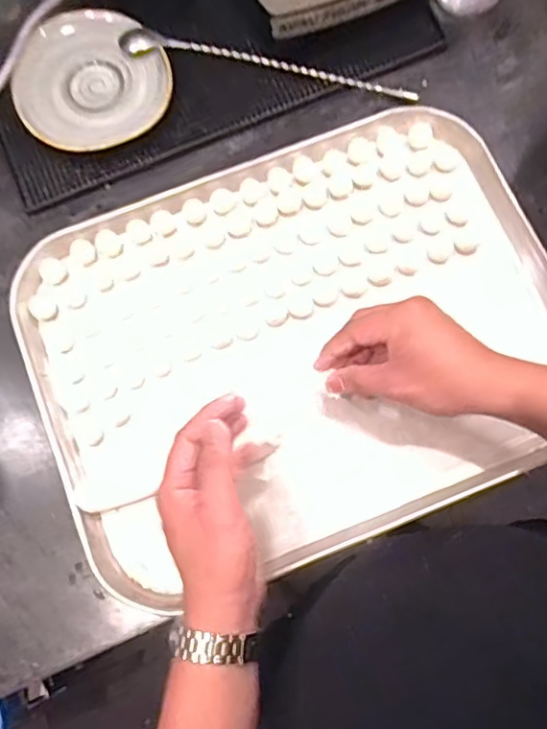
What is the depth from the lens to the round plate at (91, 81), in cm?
55.6
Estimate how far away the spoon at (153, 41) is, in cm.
56.7
